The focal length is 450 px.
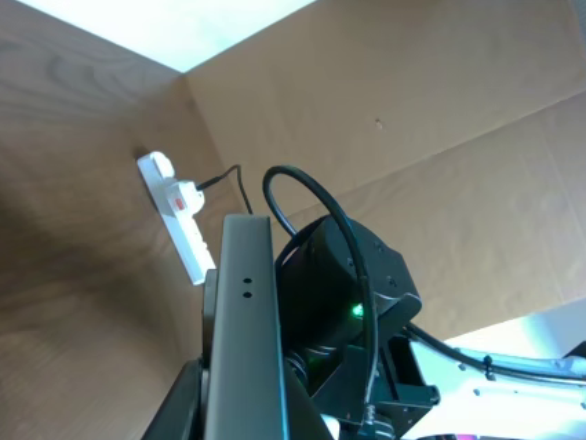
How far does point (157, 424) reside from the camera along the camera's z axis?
66mm

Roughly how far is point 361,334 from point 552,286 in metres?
0.92

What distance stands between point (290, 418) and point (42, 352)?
35.3cm

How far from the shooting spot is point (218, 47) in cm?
100.7

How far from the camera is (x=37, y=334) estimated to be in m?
0.35

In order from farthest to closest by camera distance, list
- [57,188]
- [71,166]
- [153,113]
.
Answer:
[153,113] > [71,166] > [57,188]

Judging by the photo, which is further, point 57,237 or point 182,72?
point 182,72

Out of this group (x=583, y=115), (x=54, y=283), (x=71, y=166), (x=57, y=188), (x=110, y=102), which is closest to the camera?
(x=54, y=283)

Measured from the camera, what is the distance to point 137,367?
0.46 m

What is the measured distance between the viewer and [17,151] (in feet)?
1.36

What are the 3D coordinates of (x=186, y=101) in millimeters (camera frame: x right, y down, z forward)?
(-244, -271, 1012)

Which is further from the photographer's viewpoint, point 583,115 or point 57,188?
point 583,115

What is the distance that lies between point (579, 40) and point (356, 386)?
95.8 cm

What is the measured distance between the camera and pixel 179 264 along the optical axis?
0.65 meters

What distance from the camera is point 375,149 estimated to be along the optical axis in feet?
3.29

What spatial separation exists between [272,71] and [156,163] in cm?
47.2

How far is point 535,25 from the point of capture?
0.93 meters

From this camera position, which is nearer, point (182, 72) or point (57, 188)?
point (57, 188)

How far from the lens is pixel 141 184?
638 millimetres

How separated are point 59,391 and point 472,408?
31.4cm

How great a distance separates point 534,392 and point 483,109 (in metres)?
0.76

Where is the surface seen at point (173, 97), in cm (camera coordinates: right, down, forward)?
(-25.5, -26.0, 93.3)

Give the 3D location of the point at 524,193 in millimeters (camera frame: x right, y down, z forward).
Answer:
(478, -54, 976)
